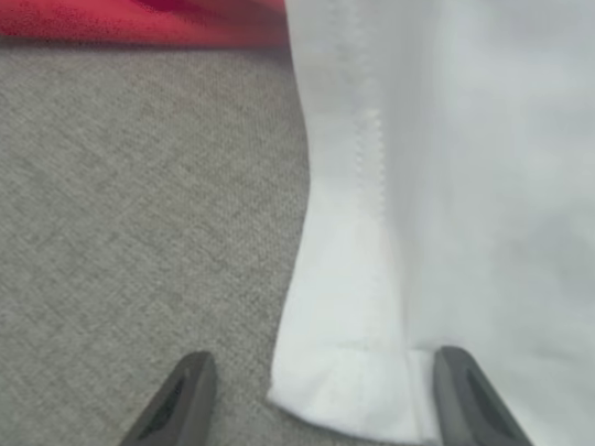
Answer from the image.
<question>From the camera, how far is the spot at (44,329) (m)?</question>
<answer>Estimated at 0.104 metres.</answer>
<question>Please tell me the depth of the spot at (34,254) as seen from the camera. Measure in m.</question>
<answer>Roughly 0.117 metres.</answer>
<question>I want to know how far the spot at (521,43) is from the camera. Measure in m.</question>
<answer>Maybe 0.096 metres.</answer>
